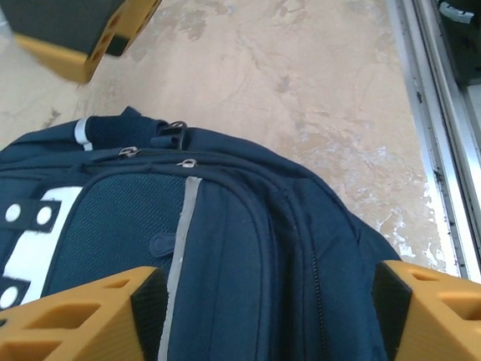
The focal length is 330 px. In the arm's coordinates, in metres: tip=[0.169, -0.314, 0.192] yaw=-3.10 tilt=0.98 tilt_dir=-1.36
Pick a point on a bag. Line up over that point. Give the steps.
Bag: pixel (262, 252)
Going straight down, the gripper lands at: (325, 315)
Gap right in the picture ≈ -0.019 m
Gap up in the picture ≈ 0.023 m
Picture right, in the arm's axes = (cos(yaw), sin(yaw)) = (cos(-3.10), sin(-3.10)) = (-0.999, -0.042)
Picture up, in the arm's axes = (-sin(yaw), cos(yaw)) = (0.042, -0.999)
Move = gap right × picture right + gap up × picture up = -0.019 × (-0.999, -0.042) + 0.023 × (0.042, -0.999) = (0.020, -0.022) m
Target = tip + move = (0.169, -0.314) + (0.020, -0.022) = (0.189, -0.336) m
Length of the move = √(0.020² + (-0.022)²) = 0.030 m
Lined up before moving (within 0.02 m)? 0.030 ≥ 0.02, so no
